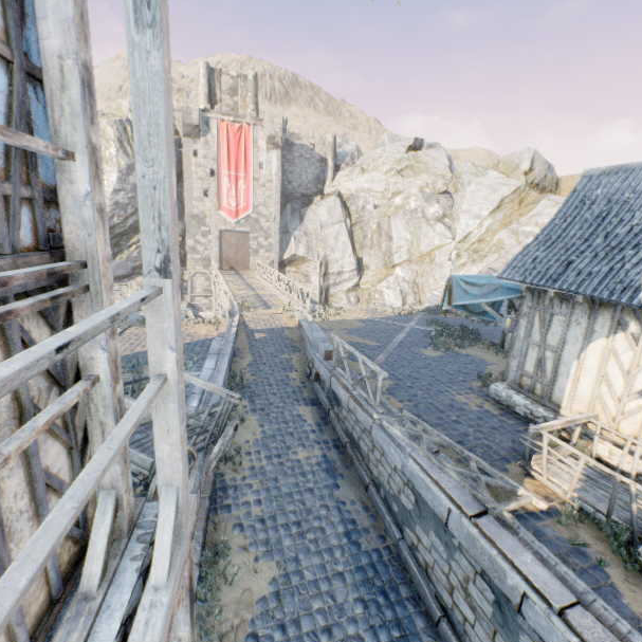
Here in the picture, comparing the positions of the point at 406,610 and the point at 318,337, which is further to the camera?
the point at 318,337

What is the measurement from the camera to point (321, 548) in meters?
7.19

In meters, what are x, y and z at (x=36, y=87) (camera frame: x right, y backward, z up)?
(-2.24, -2.61, 1.84)

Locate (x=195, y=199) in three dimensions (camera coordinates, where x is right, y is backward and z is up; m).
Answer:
(-11.81, -31.45, 11.42)

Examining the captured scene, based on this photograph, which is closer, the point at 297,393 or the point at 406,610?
the point at 406,610

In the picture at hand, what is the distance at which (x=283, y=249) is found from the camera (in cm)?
3624

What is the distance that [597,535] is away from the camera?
5397 millimetres

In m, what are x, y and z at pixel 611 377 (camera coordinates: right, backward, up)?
(6.22, -7.35, -1.19)

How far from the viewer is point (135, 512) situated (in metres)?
3.97

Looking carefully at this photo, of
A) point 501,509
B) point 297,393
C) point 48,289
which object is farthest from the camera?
point 297,393

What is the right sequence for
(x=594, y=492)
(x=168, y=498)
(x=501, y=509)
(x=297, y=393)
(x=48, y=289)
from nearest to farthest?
(x=48, y=289) → (x=168, y=498) → (x=501, y=509) → (x=594, y=492) → (x=297, y=393)

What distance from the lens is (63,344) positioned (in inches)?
59.8

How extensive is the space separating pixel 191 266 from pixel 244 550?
29918 millimetres

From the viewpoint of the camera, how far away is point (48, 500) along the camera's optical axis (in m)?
2.80

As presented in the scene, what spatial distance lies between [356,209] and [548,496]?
34.1 meters

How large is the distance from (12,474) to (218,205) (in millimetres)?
33053

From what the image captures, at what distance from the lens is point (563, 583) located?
458 centimetres

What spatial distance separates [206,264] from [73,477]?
105ft

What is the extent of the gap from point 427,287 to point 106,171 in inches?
1172

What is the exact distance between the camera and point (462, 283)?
11.9 meters

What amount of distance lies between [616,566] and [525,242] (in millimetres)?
26091

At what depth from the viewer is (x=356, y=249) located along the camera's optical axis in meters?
36.0

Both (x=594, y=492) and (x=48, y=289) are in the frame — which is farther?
(x=594, y=492)
